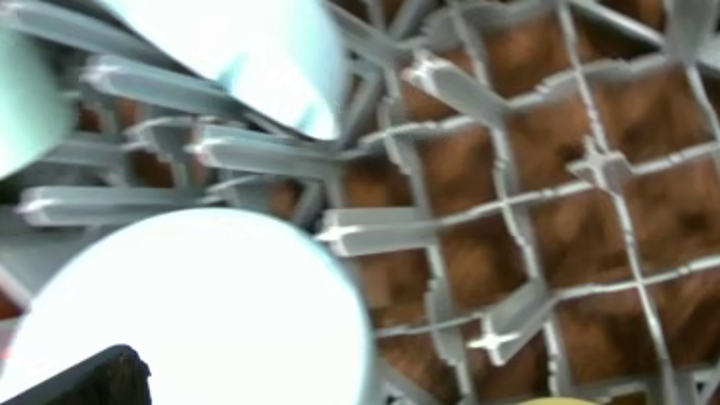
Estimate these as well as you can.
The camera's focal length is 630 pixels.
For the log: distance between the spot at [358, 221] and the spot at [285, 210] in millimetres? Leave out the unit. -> 101
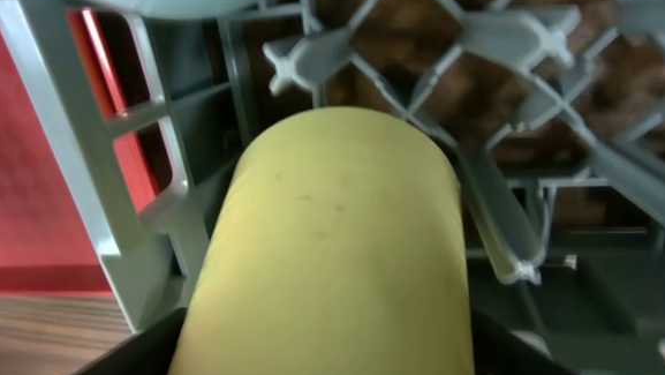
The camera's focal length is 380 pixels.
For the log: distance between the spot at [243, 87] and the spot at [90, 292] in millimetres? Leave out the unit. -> 172
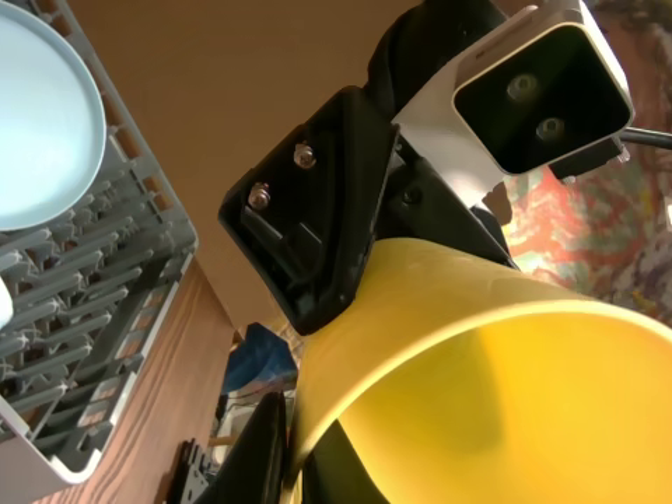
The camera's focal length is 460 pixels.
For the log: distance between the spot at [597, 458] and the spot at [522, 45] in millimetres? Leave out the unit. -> 114
